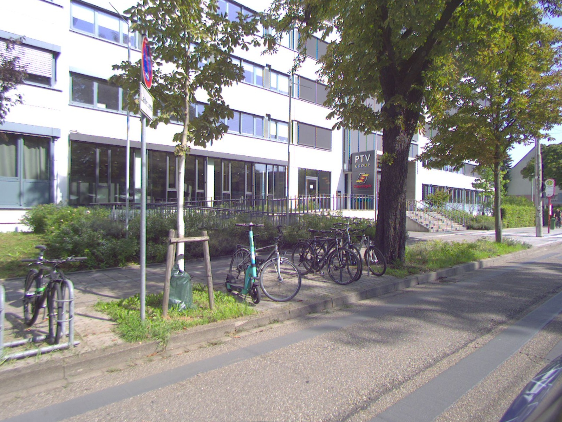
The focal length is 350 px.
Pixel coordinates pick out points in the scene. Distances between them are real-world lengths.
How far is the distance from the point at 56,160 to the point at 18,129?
8.04 feet

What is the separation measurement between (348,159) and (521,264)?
1745 centimetres

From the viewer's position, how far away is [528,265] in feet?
33.6

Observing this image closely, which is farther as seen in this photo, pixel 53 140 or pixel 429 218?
pixel 429 218

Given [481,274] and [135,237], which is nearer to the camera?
[481,274]

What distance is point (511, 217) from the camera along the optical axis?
95.1 feet

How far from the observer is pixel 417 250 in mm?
10900

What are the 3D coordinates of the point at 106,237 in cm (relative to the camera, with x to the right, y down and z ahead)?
(-458, 66, 890)

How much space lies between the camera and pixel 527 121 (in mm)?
14586

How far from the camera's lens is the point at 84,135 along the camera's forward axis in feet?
48.0

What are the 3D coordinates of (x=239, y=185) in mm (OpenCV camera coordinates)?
(-3352, -1973, 27807)

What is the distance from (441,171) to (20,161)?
37902mm

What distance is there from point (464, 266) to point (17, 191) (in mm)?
14653

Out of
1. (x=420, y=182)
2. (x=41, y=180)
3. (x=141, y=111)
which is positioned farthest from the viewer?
(x=420, y=182)

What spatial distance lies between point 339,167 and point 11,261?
22.5 meters

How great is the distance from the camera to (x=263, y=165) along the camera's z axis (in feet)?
72.3

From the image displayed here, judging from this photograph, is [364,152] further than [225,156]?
Yes

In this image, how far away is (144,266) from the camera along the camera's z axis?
8339mm

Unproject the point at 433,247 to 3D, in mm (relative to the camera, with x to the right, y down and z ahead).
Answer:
(4707, 1081, 11062)

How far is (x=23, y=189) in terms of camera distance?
12.1 m

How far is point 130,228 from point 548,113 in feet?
51.2

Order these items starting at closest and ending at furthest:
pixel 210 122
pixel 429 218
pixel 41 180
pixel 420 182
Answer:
pixel 210 122 < pixel 41 180 < pixel 429 218 < pixel 420 182

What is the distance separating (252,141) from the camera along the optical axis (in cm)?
2112
